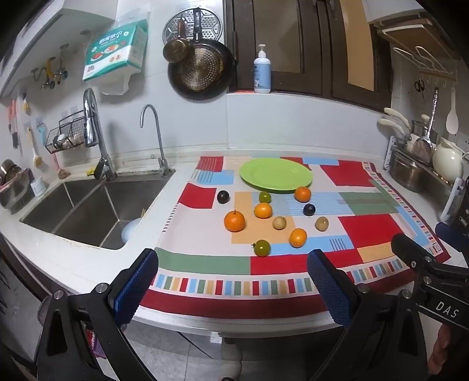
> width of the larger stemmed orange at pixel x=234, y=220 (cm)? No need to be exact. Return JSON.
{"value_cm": 4}
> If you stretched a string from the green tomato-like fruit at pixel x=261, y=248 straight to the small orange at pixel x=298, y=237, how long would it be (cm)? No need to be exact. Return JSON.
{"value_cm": 7}
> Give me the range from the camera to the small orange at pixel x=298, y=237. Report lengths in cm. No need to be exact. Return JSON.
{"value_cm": 29}
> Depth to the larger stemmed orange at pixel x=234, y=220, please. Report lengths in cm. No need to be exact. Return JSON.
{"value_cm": 33}
